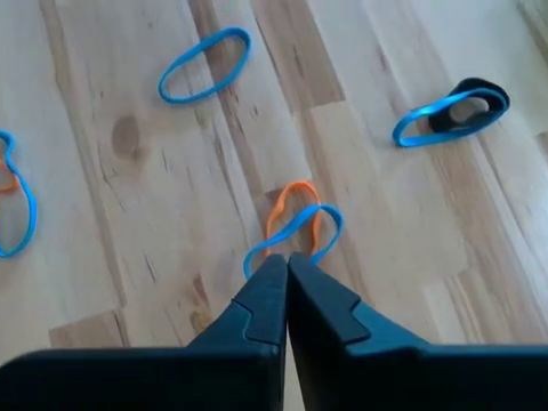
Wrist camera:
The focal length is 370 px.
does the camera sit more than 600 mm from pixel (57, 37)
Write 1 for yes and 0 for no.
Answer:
0
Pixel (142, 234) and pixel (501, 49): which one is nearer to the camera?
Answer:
Pixel (142, 234).
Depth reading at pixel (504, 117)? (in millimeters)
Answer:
288 mm.
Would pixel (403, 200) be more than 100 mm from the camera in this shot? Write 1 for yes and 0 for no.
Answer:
1
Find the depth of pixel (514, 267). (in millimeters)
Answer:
259 mm.
